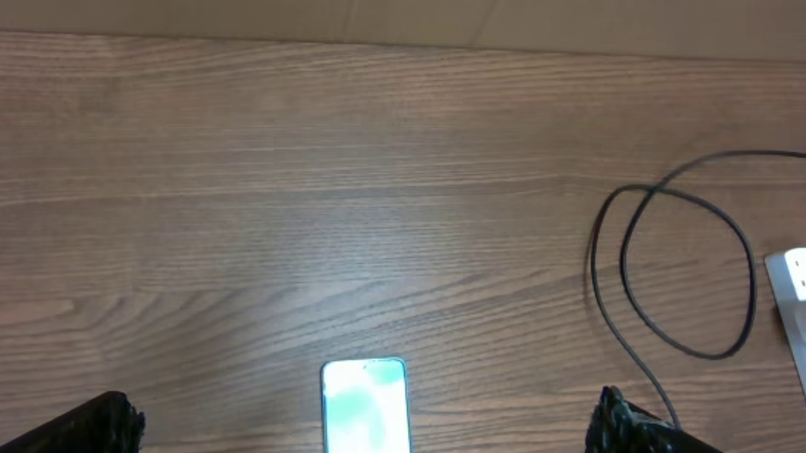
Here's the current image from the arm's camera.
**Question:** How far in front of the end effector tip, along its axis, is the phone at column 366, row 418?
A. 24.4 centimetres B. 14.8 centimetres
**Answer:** A. 24.4 centimetres

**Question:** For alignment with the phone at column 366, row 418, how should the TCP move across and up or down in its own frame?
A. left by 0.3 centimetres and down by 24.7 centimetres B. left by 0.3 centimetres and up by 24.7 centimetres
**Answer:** A. left by 0.3 centimetres and down by 24.7 centimetres

